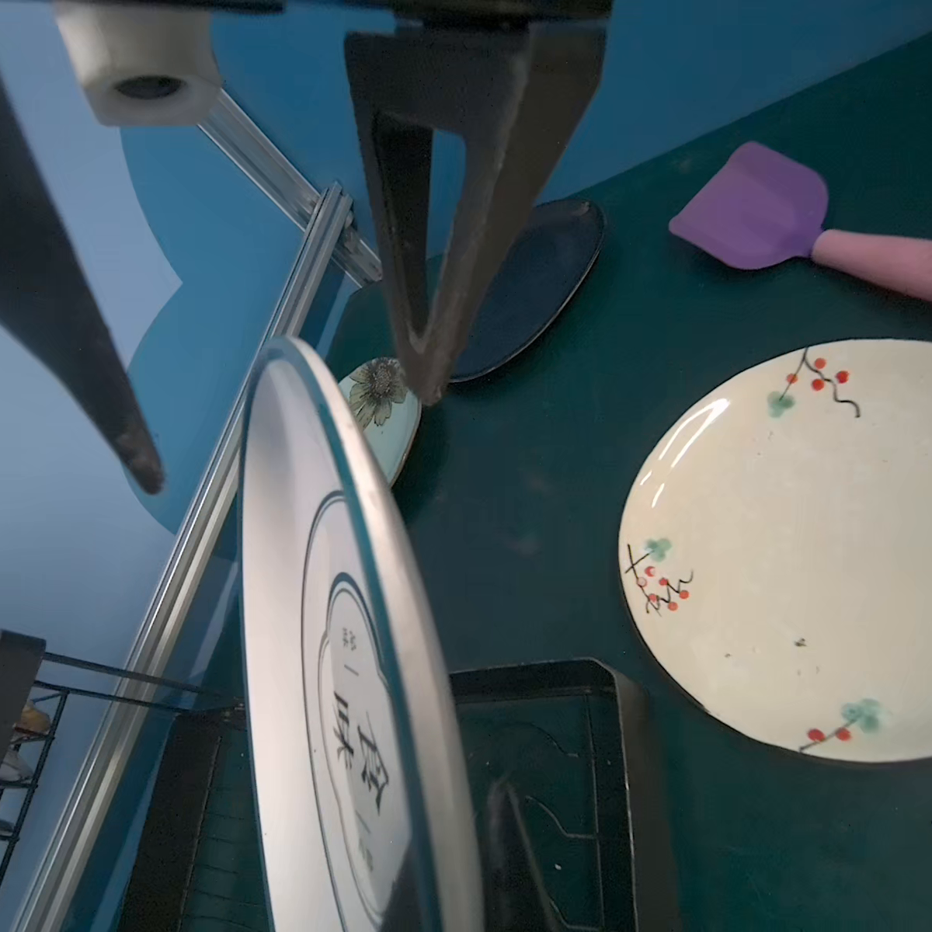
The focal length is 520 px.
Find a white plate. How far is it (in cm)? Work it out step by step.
Location: (885, 526)
Edges: (882, 340), (882, 761)
Span in the image = 761 − 340 = 421 px
True span ≈ 18.9 cm
Depth = focal length × true span ÷ span in the image = 520 × 18.9 ÷ 421 = 23.3 cm
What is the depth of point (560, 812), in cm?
29.1
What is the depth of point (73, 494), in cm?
49.3
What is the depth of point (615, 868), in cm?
26.1
